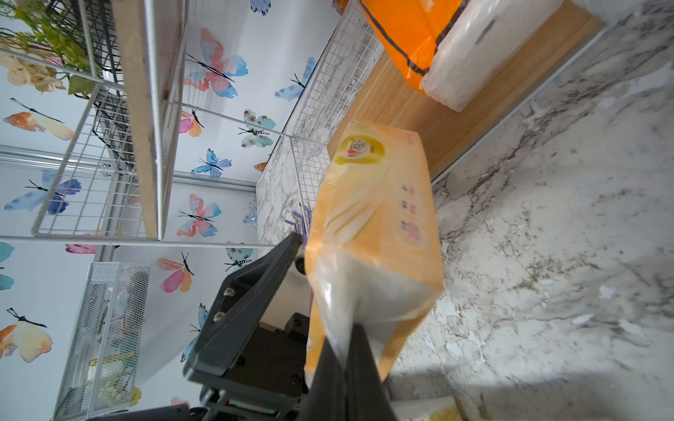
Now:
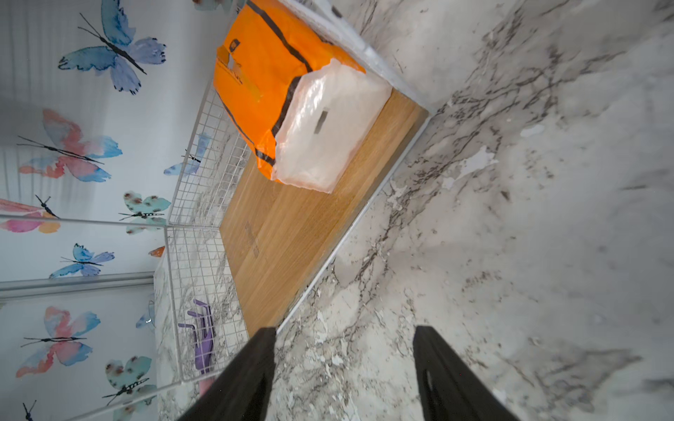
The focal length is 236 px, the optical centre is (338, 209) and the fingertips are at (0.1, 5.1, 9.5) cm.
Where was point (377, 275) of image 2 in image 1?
[494, 189]
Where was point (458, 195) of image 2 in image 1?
[616, 115]
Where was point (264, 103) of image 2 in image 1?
[434, 11]
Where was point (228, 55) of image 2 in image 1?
out of view
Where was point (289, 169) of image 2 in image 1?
[438, 79]
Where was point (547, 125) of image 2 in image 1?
out of view
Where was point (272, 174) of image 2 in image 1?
[421, 84]
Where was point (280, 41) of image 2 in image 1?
out of view
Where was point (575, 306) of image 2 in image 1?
out of view
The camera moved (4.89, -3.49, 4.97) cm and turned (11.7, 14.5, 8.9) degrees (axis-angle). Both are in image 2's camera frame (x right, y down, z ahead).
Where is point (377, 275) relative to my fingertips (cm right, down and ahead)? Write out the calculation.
Same point in image 1: (494, 189)
Lens distortion: small, but non-square pixels can throw off triangulation
Estimated depth: about 18.2 cm
Right of the camera: about 3.0 cm
Down from the camera: about 4.7 cm
Offset = (right, down, depth) - fingertips = (3.0, 4.7, 18.2) - (0.1, 5.1, 9.5) = (2.9, -0.4, 8.7) cm
Between the fingers? no
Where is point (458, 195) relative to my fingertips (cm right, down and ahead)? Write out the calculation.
Same point in image 1: (616, 115)
Lens distortion: small, but non-square pixels can throw off triangulation
Estimated depth: about 14.8 cm
Right of the camera = (x - centre x) * depth / focal length = (458 - 338) * 14.8 / 236 = 7.5 cm
Down from the camera = (y - centre y) * depth / focal length = (195 - 209) * 14.8 / 236 = -0.9 cm
Offset = (right, down, depth) - fingertips = (7.5, -0.9, 14.8) - (0.1, 5.1, 9.5) = (7.4, -6.0, 5.3) cm
Between the fingers? no
